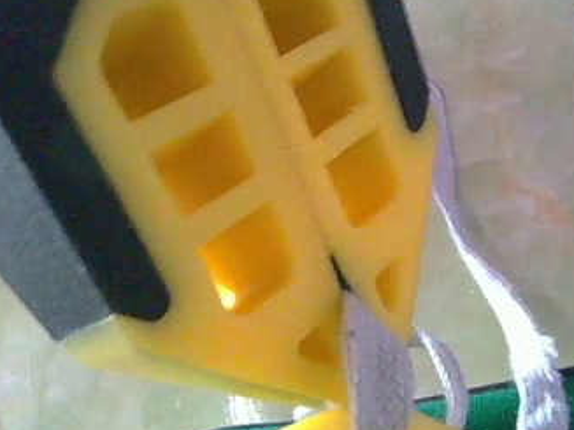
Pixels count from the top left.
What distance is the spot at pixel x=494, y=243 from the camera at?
20.5 centimeters.

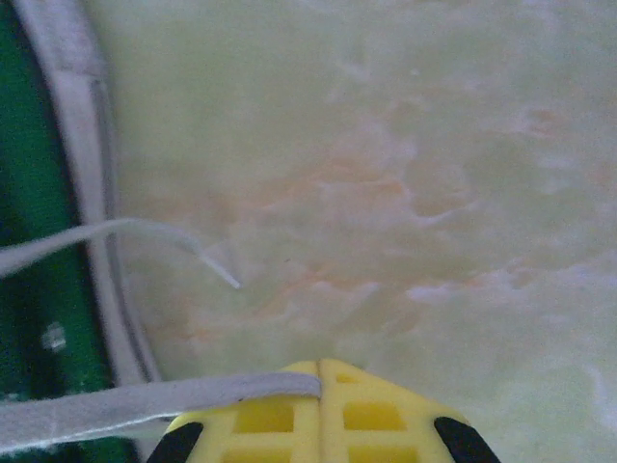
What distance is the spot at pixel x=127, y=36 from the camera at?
12.2 centimeters.

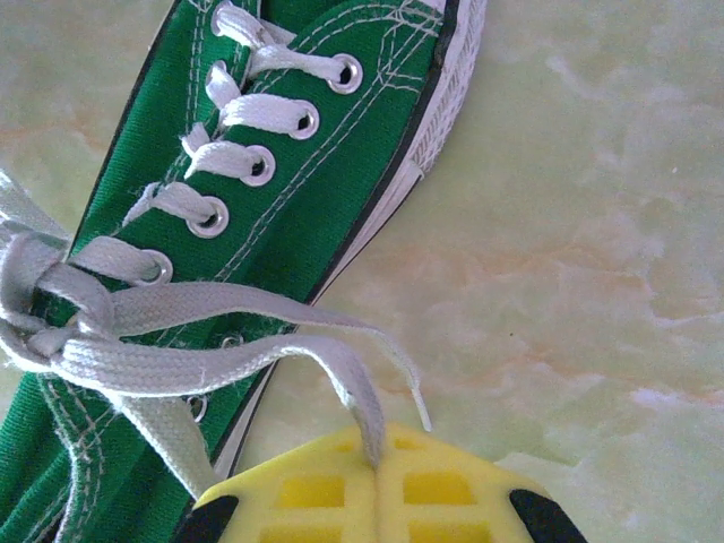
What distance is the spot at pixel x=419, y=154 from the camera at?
12.3 centimeters.

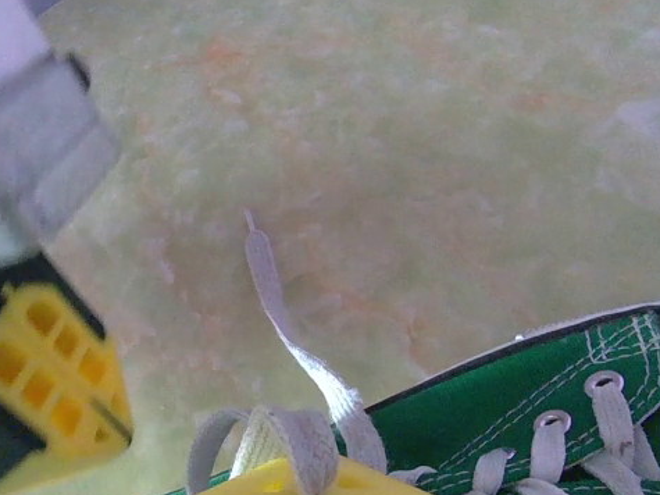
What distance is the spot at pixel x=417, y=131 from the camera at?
26.3 centimeters.

